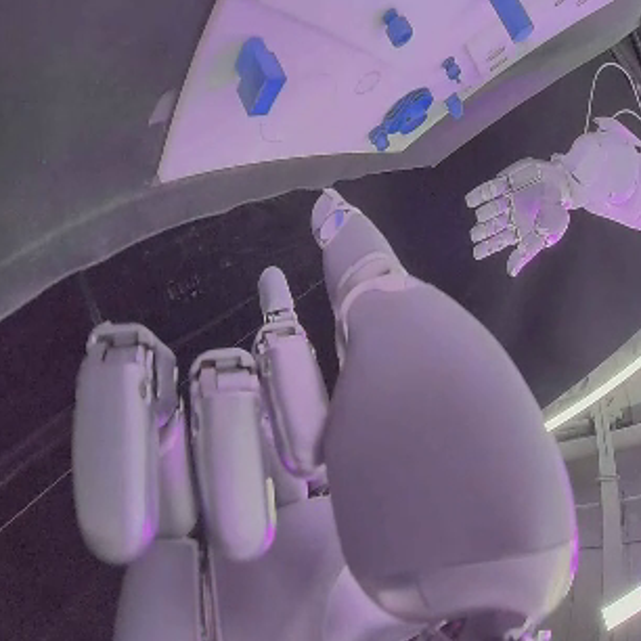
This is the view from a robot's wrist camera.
Question: Tell me the distance from the camera to the gear at 407,114. (Unit: millimeters) Number only.
Answer: 258

Question: Camera-wise, pixel 214,208 or pixel 168,107, which is closer?
Answer: pixel 168,107

Question: From the camera, how far is pixel 541,51? (Unit: millimeters) Number only.
Answer: 259

Question: Compared with pixel 277,135, is pixel 137,315 closer to the camera? Yes or no?
Answer: No.

Question: From this vantage point, how far off is pixel 526,288? (Unit: millimeters) Number only.
Answer: 978

